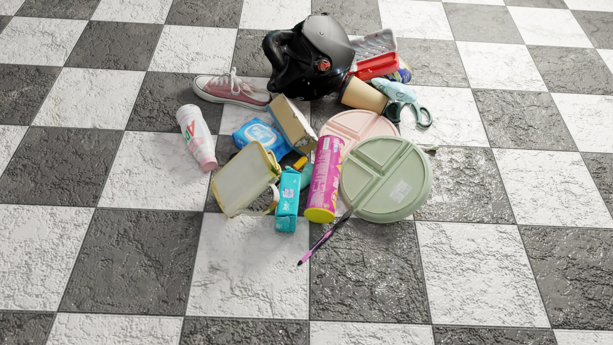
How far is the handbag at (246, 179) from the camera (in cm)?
99.7
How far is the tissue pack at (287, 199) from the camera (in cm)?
100.1
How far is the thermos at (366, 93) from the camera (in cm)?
125.6
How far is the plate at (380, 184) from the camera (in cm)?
105.6
